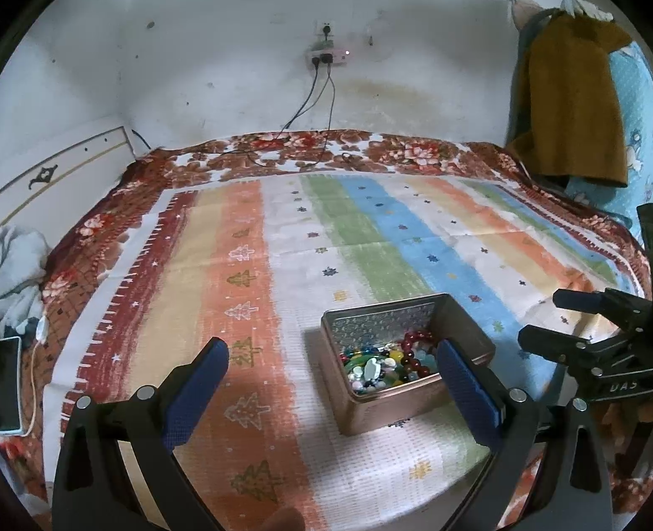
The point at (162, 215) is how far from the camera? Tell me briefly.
21.1 inches, roughly.
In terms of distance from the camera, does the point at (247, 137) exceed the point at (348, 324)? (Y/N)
Y.
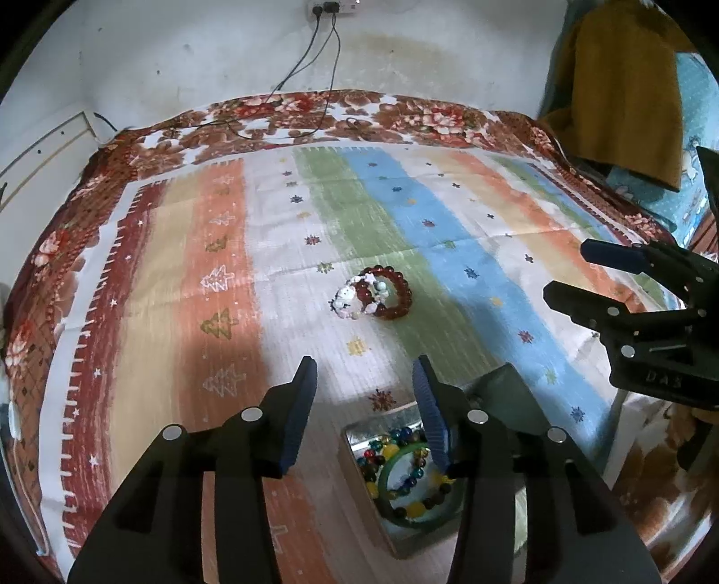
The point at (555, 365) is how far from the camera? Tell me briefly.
10.6 inches, roughly.
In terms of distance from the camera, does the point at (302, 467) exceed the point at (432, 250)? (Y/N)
N.
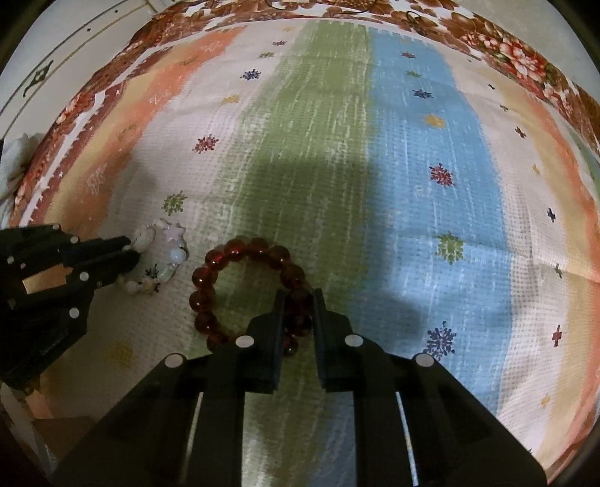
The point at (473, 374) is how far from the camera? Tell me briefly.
3.7 inches, roughly.
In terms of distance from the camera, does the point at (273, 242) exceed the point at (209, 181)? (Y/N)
N.
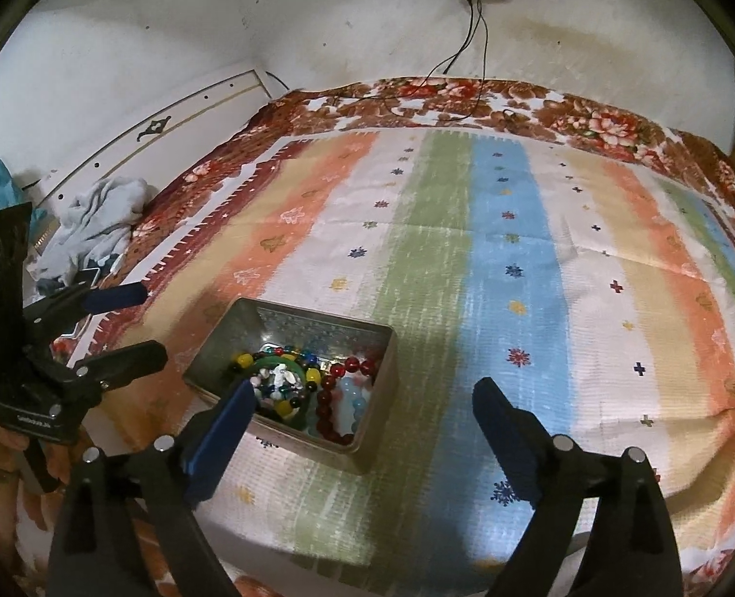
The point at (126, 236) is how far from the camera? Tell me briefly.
19.7 inches, roughly.
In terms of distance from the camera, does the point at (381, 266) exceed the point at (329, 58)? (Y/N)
N.
